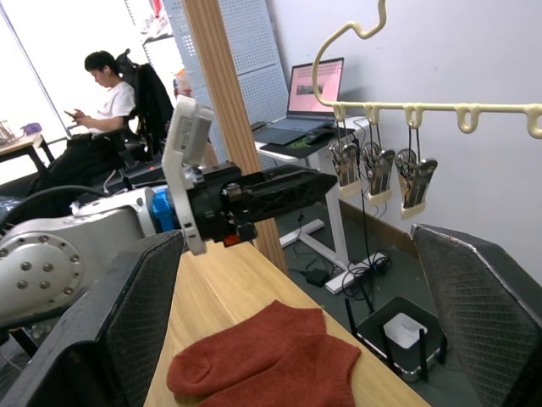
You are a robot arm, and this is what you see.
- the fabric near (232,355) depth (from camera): 379 mm.
